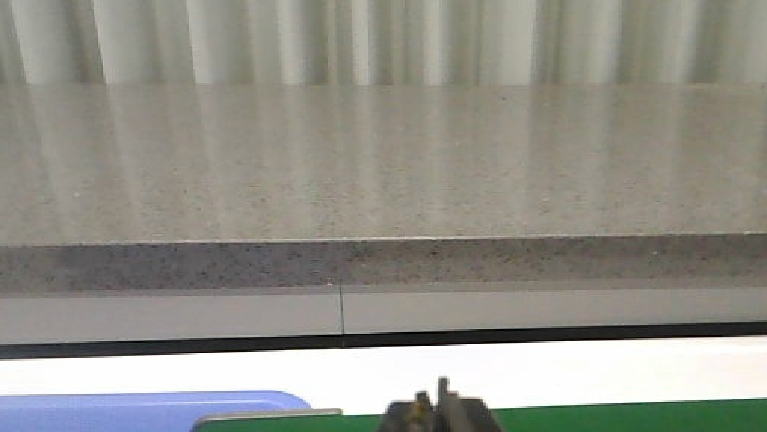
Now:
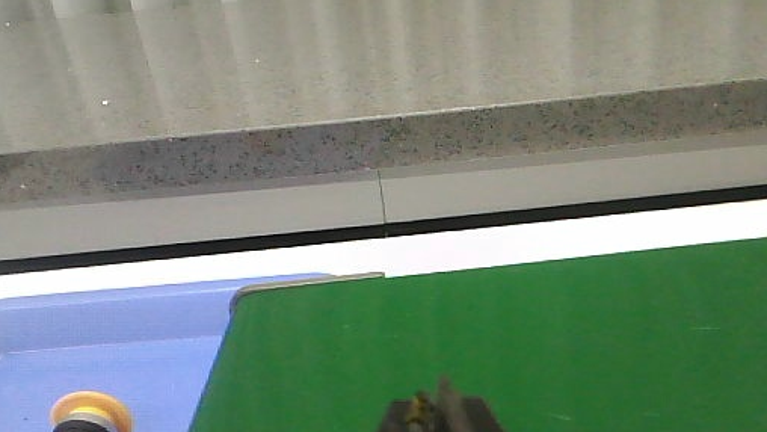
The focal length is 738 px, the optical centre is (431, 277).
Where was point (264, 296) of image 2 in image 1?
[225, 426]
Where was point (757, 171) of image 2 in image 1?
[690, 311]
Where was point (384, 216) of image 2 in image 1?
[342, 327]
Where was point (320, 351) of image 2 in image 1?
out of view
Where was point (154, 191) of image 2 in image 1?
[119, 291]
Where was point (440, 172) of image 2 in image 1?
[399, 292]
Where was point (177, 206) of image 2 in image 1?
[140, 306]
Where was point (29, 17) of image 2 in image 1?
[1, 82]
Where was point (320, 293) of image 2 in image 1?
[280, 429]
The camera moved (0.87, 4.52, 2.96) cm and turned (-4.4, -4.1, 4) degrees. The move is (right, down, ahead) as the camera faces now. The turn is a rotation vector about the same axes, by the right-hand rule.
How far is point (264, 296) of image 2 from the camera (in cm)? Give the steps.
Match in image 1: (225, 426)
Lens distortion: small
Corrected for the turn = (225, 426) rotated by (4.4, 4.1, -4) degrees = (292, 378)
Parallax in y = 378 - 296 = 82 px
Pixels from centre = 378 - 277 = 101 px
Depth = (focal length × move down - pixels from centre × move ahead) / parallax = (738 × 4.52 - 101 × 2.96) / 82 = (3335.76 - 298.96) / 82 = 3036.8 / 82 = 37.0 cm
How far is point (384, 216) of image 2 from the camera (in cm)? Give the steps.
Match in image 1: (342, 327)
Lens distortion: small
Corrected for the turn = (342, 327) rotated by (4.4, 4.1, -4) degrees = (397, 274)
Parallax in y = 274 - 216 = 58 px
Pixels from centre = 274 - 277 = -3 px
Depth = (focal length × move down - pixels from centre × move ahead) / parallax = (738 × 4.52 - (-3) × 2.96) / 58 = (3335.76 - (-8.88)) / 58 = 3344.64 / 58 = 57.7 cm
